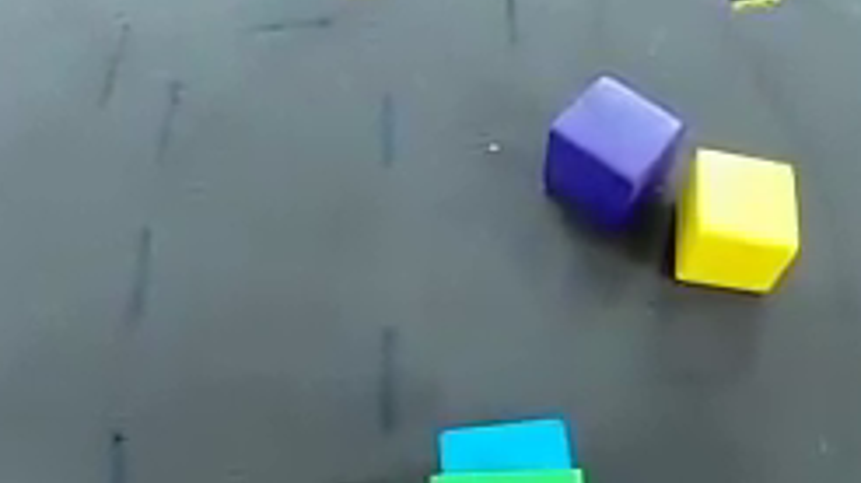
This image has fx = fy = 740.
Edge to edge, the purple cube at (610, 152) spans 3 cm.
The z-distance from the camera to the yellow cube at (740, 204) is 20 cm.
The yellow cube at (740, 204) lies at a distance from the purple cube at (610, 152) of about 4 cm.
